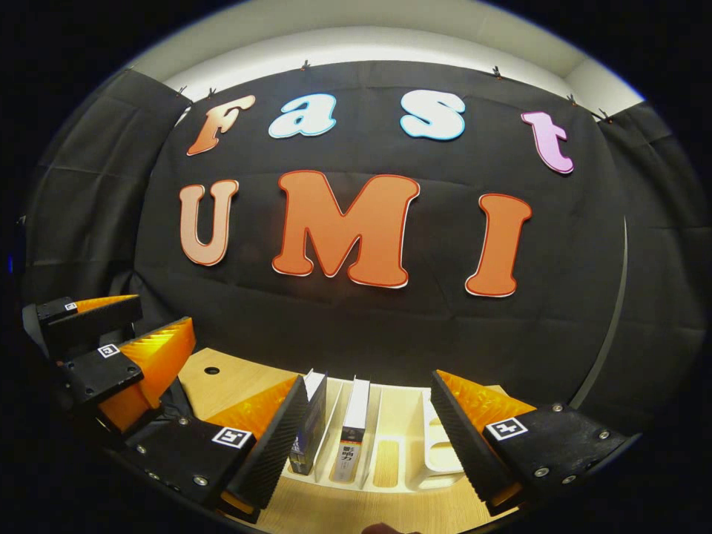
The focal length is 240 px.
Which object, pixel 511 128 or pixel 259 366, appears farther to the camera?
pixel 259 366

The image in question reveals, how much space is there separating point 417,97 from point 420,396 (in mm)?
893

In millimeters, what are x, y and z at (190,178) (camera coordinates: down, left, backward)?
(-362, 586, -640)

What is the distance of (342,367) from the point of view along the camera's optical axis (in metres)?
0.68

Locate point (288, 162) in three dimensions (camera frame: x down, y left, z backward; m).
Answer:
(-0.338, 0.190, -0.597)

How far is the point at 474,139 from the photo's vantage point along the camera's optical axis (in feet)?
1.70

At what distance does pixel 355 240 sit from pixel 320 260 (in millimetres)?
109

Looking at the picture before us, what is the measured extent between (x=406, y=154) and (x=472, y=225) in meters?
0.27

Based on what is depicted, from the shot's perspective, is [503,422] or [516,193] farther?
[516,193]

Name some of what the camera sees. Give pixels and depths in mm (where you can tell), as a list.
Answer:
- white bookshelf rack [438,452]
- dark blue book [311,426]
- white-topped book [354,420]: 266 mm

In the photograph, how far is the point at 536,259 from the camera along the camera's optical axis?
1.784 feet

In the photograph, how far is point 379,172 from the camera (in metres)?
0.56

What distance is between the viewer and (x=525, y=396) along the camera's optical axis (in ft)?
2.00

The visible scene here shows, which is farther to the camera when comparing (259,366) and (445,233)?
(259,366)

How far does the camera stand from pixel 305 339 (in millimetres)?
677

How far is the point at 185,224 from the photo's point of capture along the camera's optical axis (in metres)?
0.66

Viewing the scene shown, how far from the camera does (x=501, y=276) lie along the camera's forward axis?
1.843ft

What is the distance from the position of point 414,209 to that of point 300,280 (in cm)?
36.9
